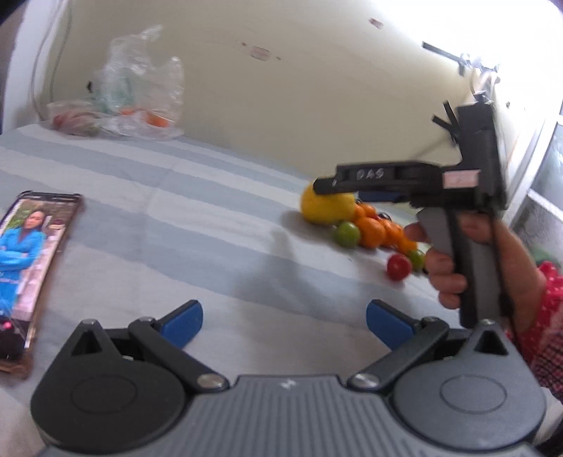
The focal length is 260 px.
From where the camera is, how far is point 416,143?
0.54 metres

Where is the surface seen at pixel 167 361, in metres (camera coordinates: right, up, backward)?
(-0.036, -0.035, -0.066)

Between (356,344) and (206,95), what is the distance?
51.7cm

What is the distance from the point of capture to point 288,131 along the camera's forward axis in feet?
1.70

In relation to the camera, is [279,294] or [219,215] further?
[219,215]

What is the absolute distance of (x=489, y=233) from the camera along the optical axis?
0.14 metres

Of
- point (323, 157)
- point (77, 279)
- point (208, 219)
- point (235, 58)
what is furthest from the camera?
point (323, 157)

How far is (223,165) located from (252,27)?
30.8cm

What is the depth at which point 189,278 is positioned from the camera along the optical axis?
171 millimetres

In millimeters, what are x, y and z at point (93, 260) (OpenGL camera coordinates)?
(-135, -13, -145)

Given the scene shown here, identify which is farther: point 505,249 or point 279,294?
point 279,294

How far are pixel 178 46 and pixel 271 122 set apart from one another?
0.27 m

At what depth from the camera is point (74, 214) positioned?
0.526 ft

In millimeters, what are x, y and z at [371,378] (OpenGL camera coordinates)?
(22, -36, -60)

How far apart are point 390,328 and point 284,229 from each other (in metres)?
0.18

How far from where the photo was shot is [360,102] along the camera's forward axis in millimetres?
490

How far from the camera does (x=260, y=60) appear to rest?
16.98 inches

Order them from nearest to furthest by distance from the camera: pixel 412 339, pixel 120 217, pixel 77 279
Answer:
pixel 412 339 < pixel 77 279 < pixel 120 217

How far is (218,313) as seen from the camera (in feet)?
0.52

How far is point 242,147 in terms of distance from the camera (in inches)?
20.76

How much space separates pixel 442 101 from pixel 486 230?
53.5cm

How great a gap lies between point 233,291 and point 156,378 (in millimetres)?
123

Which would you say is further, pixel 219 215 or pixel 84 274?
pixel 219 215
